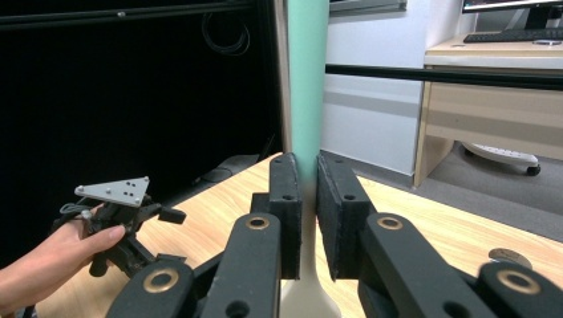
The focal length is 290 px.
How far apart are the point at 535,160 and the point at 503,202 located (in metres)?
0.38

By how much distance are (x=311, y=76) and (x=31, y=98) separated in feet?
4.68

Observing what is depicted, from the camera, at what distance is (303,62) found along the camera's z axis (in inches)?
3.26

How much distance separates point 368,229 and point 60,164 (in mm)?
1517

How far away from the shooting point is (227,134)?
73.59 inches

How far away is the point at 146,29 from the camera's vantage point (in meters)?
1.35

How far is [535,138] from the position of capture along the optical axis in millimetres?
1188

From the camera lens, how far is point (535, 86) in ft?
2.90

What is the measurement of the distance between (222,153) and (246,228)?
1857 mm

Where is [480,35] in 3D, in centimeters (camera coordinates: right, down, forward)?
(97.4, -60.6, 140.0)

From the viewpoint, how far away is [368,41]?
4.952 ft

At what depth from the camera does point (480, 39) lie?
136.2cm

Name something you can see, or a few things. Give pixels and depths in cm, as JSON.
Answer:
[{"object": "spatula", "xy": [307, 85], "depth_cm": 8.6}]

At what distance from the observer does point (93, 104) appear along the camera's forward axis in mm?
1267

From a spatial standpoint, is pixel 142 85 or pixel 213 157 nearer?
pixel 142 85

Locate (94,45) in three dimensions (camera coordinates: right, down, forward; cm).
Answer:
(-78.8, -48.0, 121.4)

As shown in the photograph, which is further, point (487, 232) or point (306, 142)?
point (487, 232)
